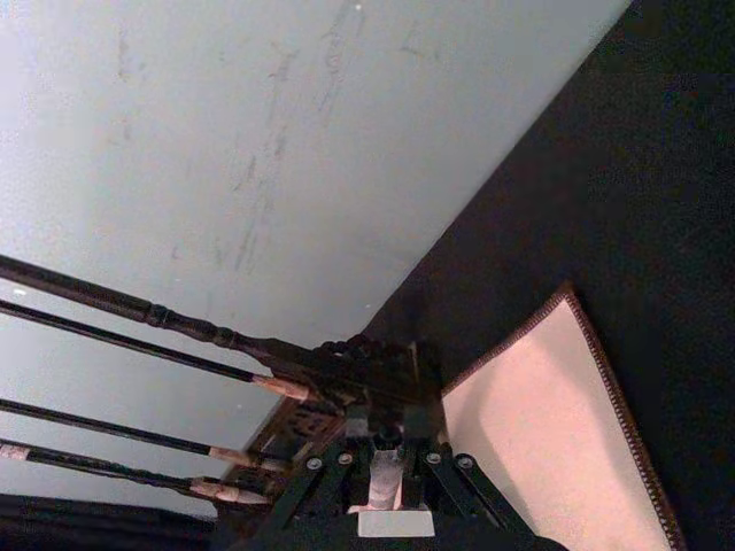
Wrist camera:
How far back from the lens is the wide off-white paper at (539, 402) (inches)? about 9.7 inches
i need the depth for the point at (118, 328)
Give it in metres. about 0.538 metres
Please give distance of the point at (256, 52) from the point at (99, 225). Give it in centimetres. about 23.3 centimetres
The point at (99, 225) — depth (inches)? about 16.7 inches
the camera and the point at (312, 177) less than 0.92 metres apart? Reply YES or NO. YES
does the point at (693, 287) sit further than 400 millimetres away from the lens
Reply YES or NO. NO
